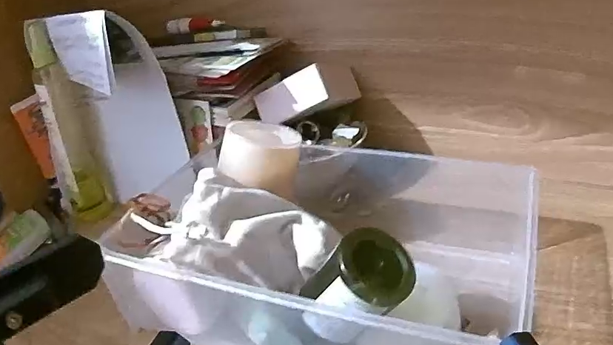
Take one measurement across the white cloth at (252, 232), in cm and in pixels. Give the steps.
Real size ≈ 5.2 cm
Opposite edges: (233, 279), (269, 192)
Size in the image = √((269 - 233)² + (279 - 192)²) = 94 px
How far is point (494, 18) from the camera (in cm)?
34.9
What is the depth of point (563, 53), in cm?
34.2
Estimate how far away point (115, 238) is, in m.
0.272
